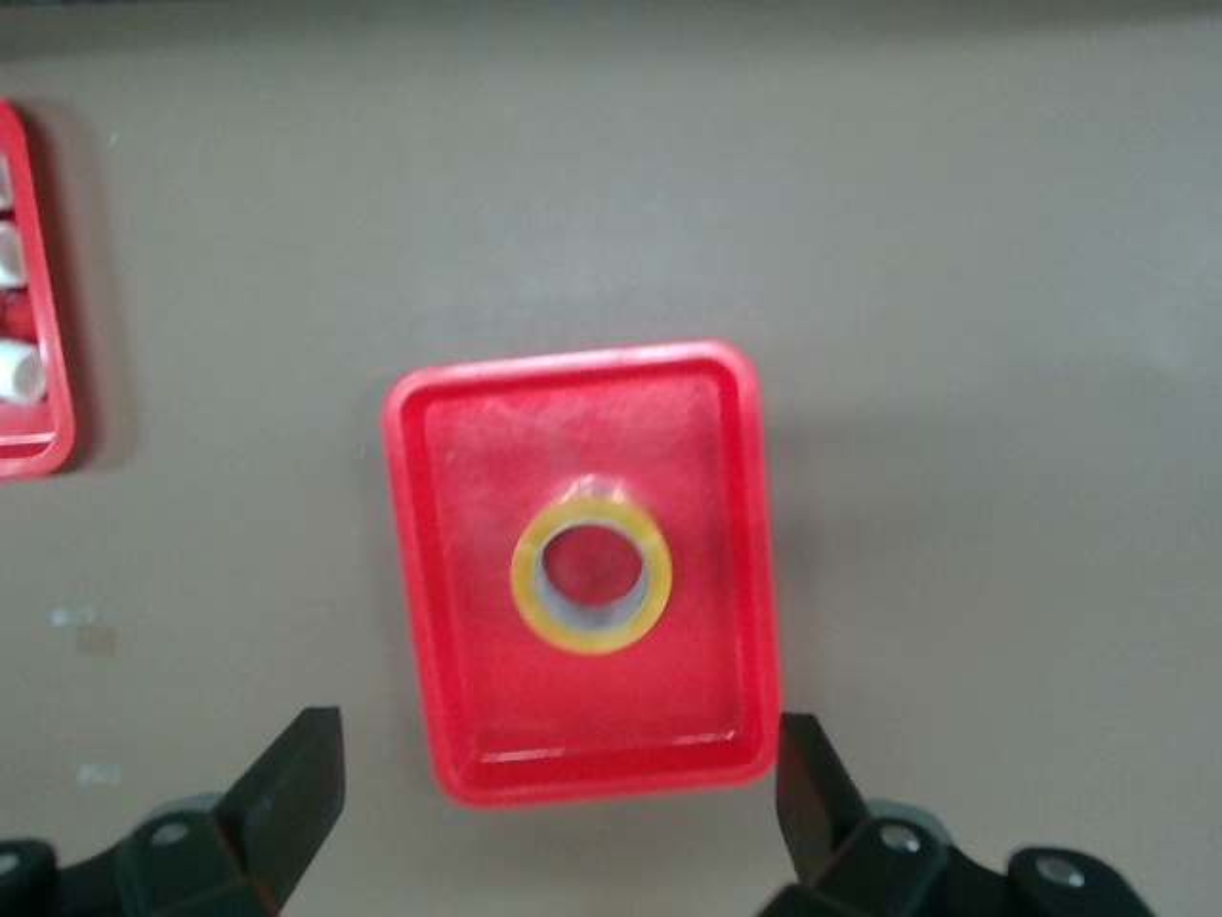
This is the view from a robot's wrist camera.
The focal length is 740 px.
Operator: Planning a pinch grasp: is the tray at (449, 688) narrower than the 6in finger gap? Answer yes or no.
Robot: No
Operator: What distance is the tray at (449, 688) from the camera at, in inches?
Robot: 22.1
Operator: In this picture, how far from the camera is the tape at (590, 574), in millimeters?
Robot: 566
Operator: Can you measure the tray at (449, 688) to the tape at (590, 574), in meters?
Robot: 0.138
